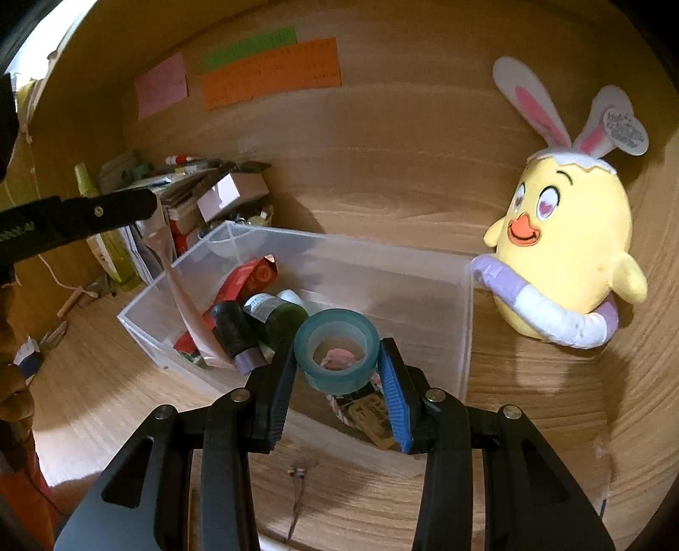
**Between the surface at (318, 406) and the surface at (293, 474), what's the distance, in centimetres? No need to be exact. Number only.**
6

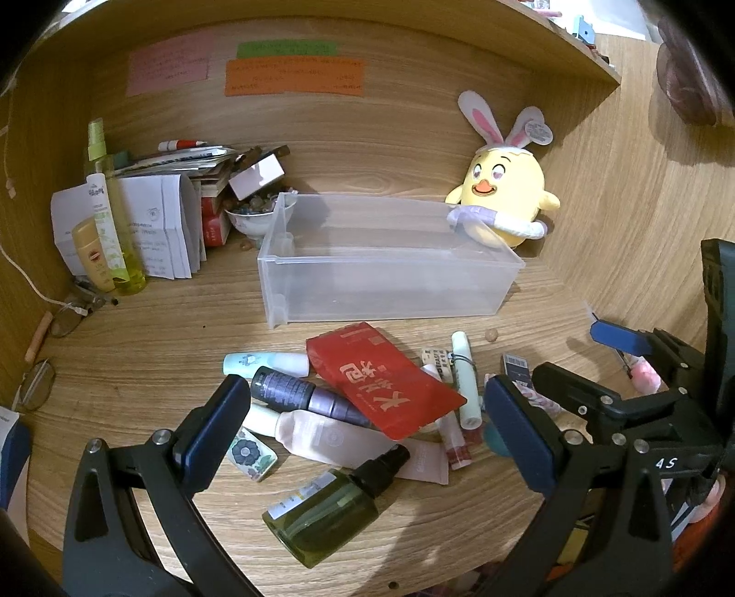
**Between the surface at (379, 490) and the surface at (175, 413), what's the distance, in centimetres? No need to be exact. Number only.**
16

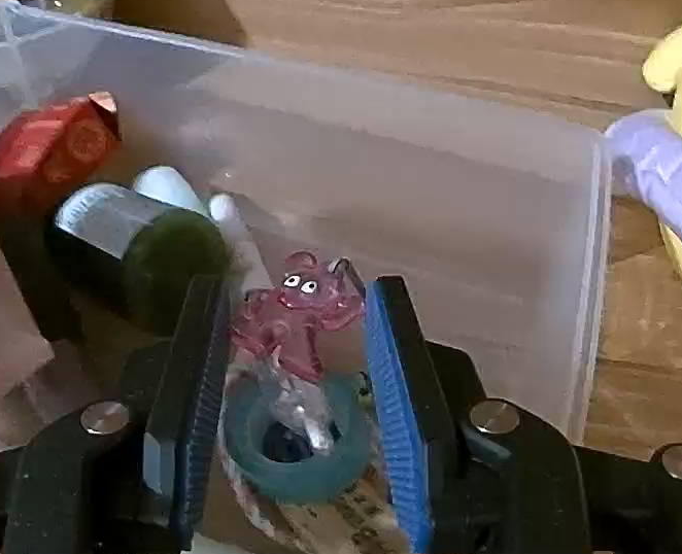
**Between the surface at (56, 539) and the surface at (645, 171), what's the distance, in centimetres? No need to be exact. Number only.**
19

